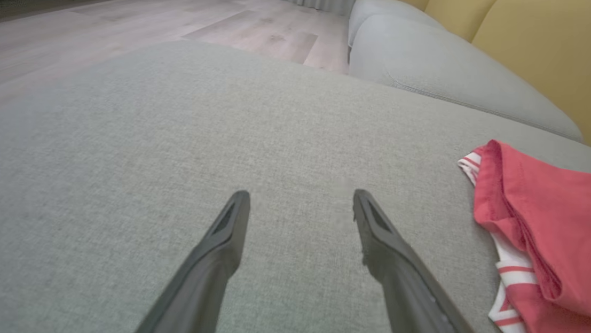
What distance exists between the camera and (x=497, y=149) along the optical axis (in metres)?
0.234

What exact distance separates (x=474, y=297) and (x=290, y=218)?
132 millimetres

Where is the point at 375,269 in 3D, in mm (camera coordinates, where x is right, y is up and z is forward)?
(26, -33, 81)

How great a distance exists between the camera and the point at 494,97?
61.0 centimetres

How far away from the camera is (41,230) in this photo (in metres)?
0.151

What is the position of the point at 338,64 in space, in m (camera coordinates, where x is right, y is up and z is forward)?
(0.281, 0.659, 1.708)

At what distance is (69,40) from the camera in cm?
125.5

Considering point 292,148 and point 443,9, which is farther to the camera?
point 443,9

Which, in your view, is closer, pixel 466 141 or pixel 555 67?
pixel 466 141

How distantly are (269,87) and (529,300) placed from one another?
1.012ft

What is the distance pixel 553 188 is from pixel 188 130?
307 mm

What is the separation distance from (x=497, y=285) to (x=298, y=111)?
229 mm

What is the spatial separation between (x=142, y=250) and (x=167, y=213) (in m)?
0.028

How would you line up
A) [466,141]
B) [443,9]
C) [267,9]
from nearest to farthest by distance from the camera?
[466,141]
[443,9]
[267,9]

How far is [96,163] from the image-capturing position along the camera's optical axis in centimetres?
19.2

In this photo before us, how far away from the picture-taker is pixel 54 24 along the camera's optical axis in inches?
54.81

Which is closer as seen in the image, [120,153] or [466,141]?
[120,153]

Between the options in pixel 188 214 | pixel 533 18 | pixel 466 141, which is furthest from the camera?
pixel 533 18

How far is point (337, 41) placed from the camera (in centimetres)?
218.3

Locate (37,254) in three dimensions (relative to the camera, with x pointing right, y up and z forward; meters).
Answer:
(-0.147, -0.050, 0.142)

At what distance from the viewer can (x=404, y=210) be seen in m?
0.202

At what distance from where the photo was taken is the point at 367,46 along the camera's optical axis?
1001 mm

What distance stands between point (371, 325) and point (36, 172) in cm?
24.6
